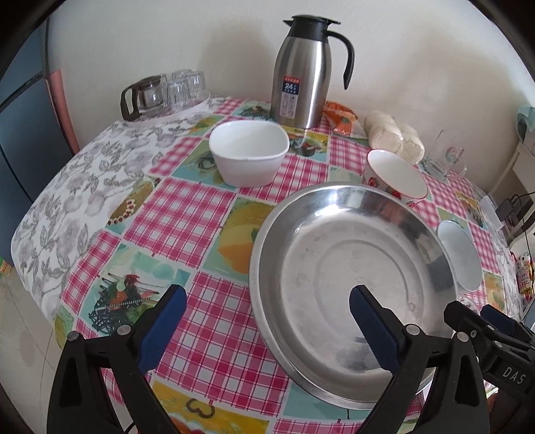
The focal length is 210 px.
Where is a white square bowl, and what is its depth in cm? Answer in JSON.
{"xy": [248, 151], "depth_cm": 33.1}
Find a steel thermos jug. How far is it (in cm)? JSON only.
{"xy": [301, 73], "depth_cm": 32.2}
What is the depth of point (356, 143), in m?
0.41
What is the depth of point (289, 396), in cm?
14.2
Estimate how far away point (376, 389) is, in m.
0.11
